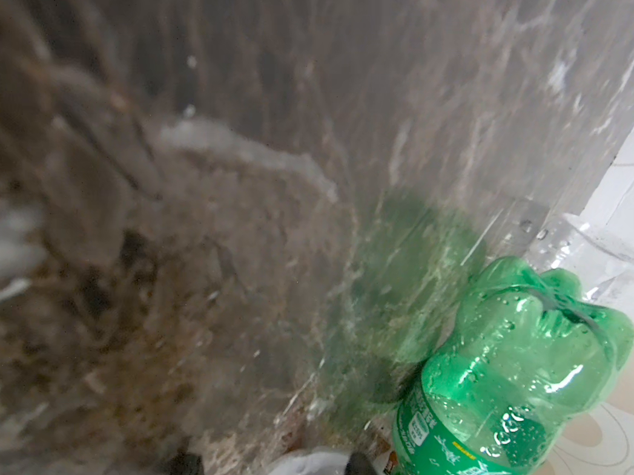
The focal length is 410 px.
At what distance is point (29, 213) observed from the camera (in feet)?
0.130

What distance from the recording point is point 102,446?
6.8cm

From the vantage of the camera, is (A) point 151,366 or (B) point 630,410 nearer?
(A) point 151,366

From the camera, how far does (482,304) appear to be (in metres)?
0.178

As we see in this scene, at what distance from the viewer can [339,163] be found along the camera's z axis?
0.246 feet

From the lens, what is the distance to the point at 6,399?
49mm

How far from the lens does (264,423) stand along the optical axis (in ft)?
0.375

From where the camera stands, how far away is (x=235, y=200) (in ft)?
0.199

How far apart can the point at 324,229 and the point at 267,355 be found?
0.106 ft

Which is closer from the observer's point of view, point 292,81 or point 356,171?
point 292,81

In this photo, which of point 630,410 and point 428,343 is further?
point 630,410

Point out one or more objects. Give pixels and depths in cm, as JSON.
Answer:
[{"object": "green bottle", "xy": [504, 389], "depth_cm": 17.4}]

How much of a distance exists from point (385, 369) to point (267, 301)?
10.9 cm

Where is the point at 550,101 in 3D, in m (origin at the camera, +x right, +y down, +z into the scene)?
(0.074, -0.041, 0.141)

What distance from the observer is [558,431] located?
0.185 metres

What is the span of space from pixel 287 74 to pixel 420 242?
0.081 metres

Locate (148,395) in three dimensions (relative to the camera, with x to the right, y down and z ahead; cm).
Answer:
(-3.1, 2.7, 7.0)

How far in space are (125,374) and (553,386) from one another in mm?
164
